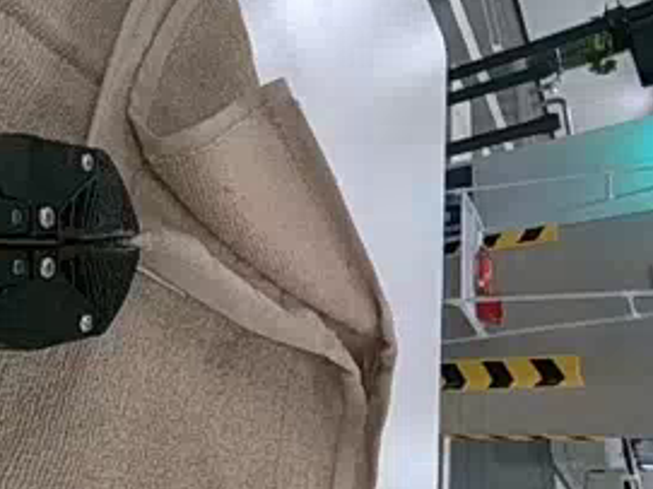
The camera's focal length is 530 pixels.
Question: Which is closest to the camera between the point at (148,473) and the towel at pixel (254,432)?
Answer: the point at (148,473)

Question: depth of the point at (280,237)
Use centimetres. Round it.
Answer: 27 centimetres

